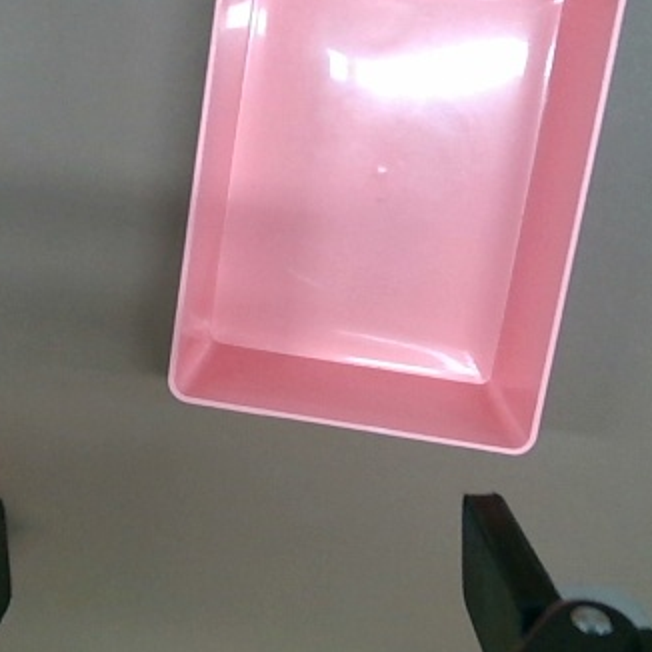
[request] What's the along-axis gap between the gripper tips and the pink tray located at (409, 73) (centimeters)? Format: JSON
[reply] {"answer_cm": 41.4}
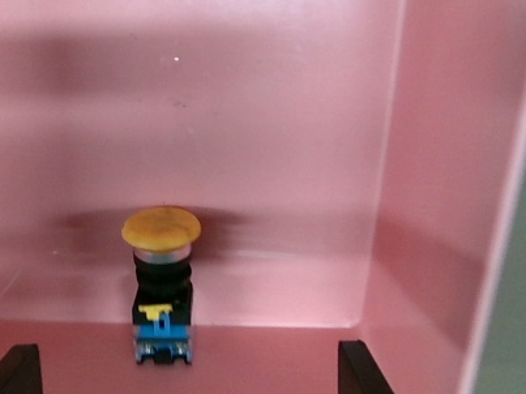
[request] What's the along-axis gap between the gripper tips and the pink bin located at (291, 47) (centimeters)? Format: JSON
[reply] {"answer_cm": 8.8}
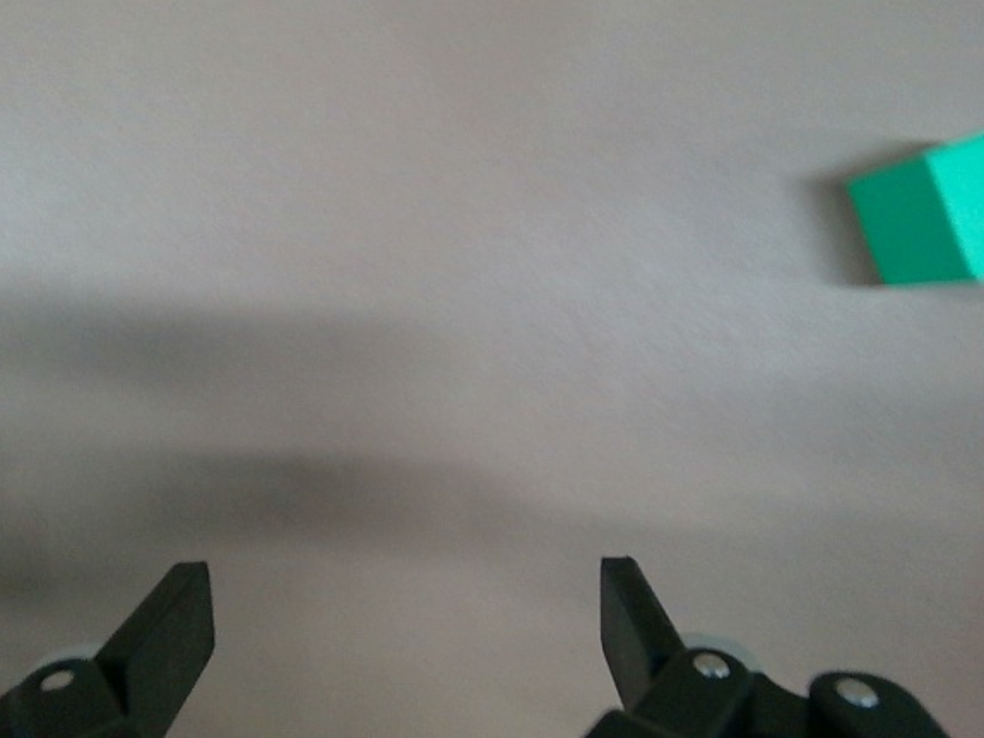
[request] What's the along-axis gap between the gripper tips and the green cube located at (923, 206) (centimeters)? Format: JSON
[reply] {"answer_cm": 8.5}
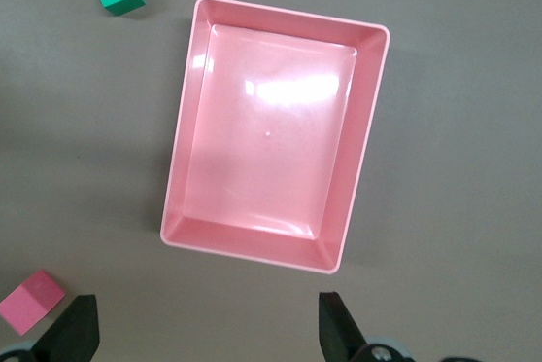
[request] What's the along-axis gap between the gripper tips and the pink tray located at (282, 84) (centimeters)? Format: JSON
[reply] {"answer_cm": 41.4}
